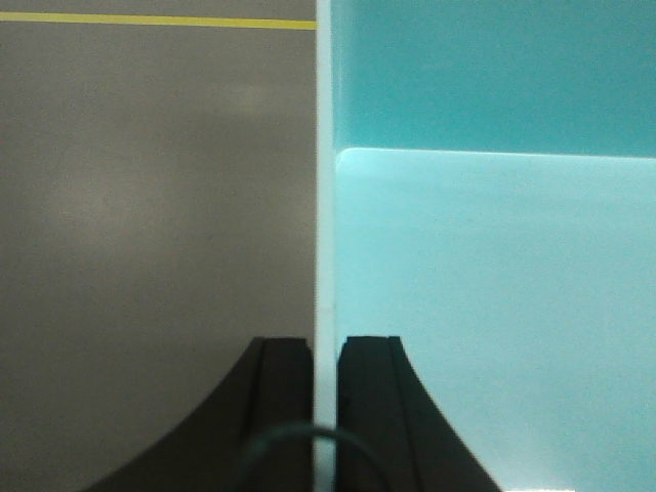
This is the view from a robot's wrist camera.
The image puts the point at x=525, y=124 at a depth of 326 millimetres.
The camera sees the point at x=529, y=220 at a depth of 316 millimetres.
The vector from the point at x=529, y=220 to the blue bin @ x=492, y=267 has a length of 73 millimetres.
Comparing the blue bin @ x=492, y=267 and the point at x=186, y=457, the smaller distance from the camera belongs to the point at x=186, y=457.
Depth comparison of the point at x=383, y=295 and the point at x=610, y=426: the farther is the point at x=383, y=295.
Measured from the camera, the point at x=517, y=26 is 200 millimetres away.
